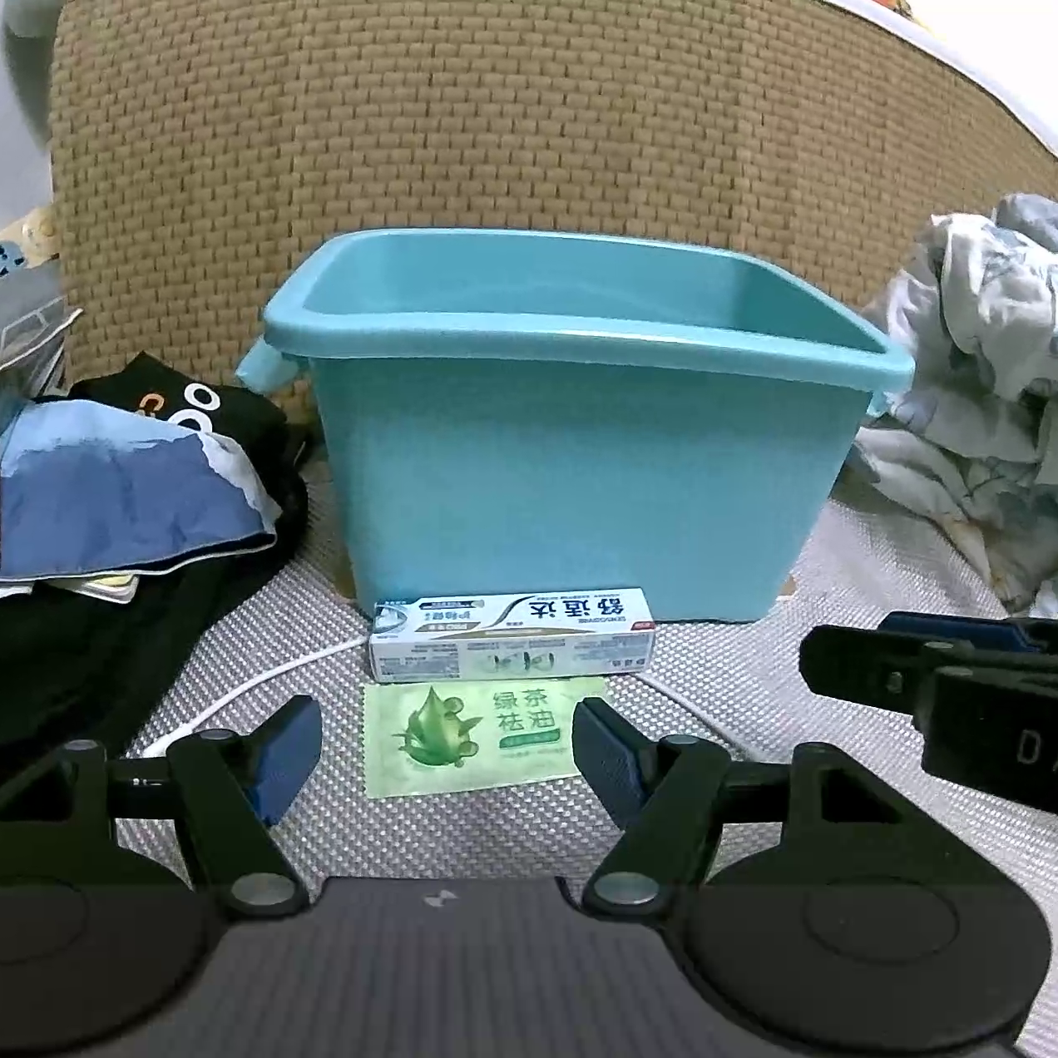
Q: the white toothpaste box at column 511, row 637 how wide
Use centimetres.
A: roughly 3.6 centimetres
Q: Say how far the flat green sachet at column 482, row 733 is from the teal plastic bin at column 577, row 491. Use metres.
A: roughly 0.104 metres
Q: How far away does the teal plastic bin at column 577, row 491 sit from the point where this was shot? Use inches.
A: roughly 9.4 inches
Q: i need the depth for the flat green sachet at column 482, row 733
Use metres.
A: roughly 0.245 metres
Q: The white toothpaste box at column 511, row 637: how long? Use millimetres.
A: roughly 121 millimetres
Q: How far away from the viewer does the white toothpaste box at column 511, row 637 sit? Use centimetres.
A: roughly 25.6 centimetres
